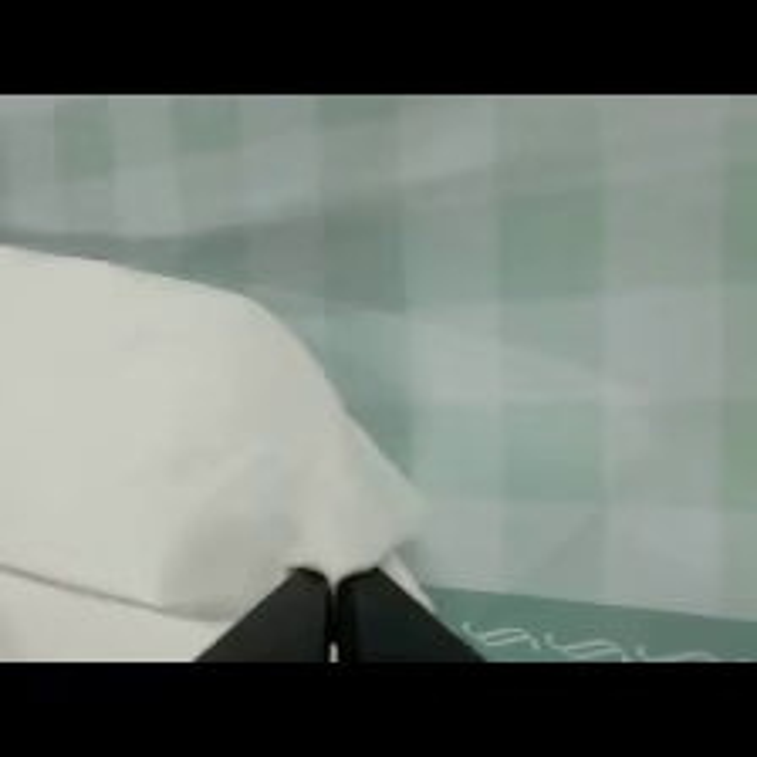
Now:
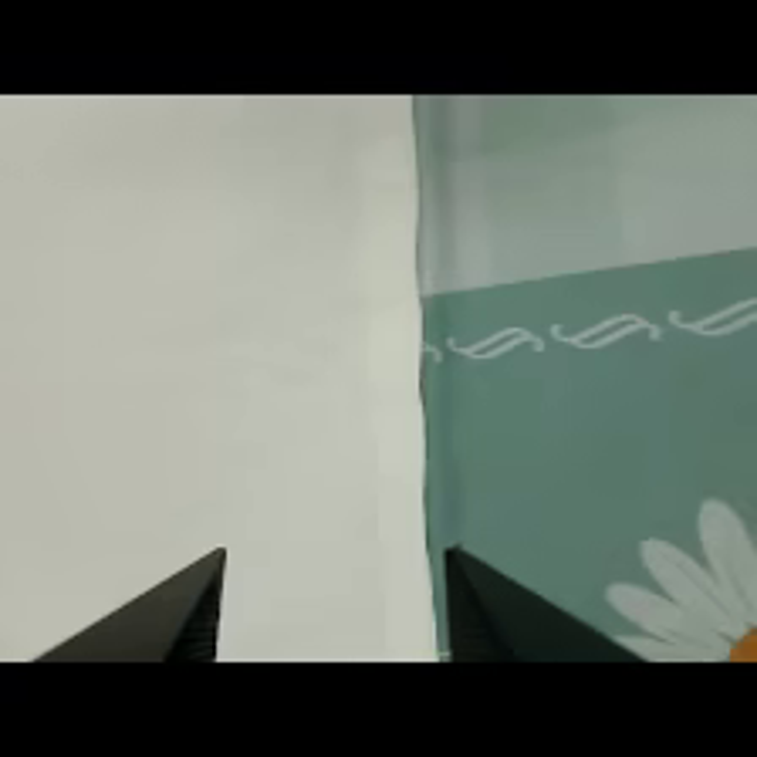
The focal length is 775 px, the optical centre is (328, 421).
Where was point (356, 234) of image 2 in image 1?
[397, 524]
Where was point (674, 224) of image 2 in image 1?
[646, 579]
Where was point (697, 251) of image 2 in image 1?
[663, 604]
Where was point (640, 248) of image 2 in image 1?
[619, 590]
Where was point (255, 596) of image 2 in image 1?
out of view
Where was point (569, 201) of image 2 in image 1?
[567, 542]
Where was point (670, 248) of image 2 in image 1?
[642, 596]
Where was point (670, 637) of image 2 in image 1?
out of view
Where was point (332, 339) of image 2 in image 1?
hidden
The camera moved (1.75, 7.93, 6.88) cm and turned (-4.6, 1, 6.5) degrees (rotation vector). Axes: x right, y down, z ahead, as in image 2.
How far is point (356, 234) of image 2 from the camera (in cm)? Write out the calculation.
Same point in image 1: (397, 524)
Lens distortion: small
Corrected for the turn = (397, 524) rotated by (4.6, -1, -6.5) degrees = (391, 454)
Shift in y = 454 − 234 = 220 px
Pixels from centre = 454 − 421 = 33 px
Depth = (focal length × move down − pixels from centre × move ahead) ÷ shift = (775 × 7.93 − 33 × 6.88) ÷ 220 = (6145.75 − 227.04) ÷ 220 = 5918.71 ÷ 220 = 26.9 cm
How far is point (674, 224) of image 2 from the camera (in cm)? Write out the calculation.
Same point in image 1: (646, 579)
Lens distortion: small
Corrected for the turn = (646, 579) rotated by (4.6, -1, -6.5) degrees = (639, 479)
Shift in y = 479 − 224 = 255 px
Pixels from centre = 479 − 421 = 58 px
Depth = (focal length × move down − pixels from centre × move ahead) ÷ shift = (775 × 7.93 − 58 × 6.88) ÷ 255 = (6145.75 − 399.04) ÷ 255 = 5746.71 ÷ 255 = 22.5 cm
